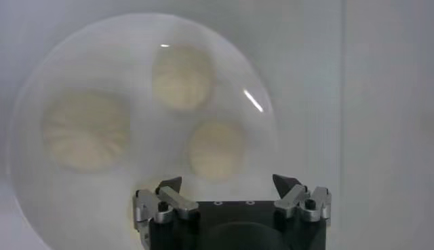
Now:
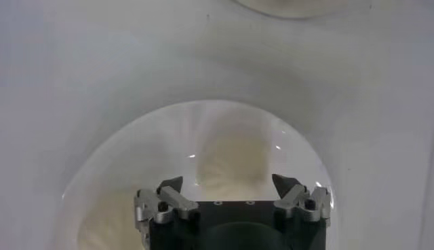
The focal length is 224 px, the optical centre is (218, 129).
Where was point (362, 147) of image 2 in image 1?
[292, 69]
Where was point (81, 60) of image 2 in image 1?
out of view
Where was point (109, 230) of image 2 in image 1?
[71, 134]
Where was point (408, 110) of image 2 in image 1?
[324, 42]
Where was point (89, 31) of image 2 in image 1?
out of view
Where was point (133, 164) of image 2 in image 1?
[91, 71]
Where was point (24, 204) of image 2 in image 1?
out of view
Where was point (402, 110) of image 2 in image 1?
[319, 42]
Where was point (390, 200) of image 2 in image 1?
[318, 115]
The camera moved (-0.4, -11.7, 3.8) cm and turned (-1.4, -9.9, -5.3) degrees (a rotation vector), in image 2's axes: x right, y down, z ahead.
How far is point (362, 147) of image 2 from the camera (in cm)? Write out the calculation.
In image 1: (292, 69)
Lens distortion: small
With the camera's turn undone = (292, 69) rotated by (1.4, 9.9, 5.3) degrees = (345, 68)
Shift in y = 68 - 147 = -79 px
Pixels from centre = 68 - 129 = -61 px
Depth = (focal length × move down - pixels from centre × move ahead) / shift = (224 × (-11.7) - (-61) × 3.8) / (-79) = (-2620.8 - (-231.8)) / (-79) = -2389 / (-79) = 30.2 cm
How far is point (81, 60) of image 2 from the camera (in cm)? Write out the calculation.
In image 1: out of view, so can't triangulate
Depth ≈ 22.5 cm
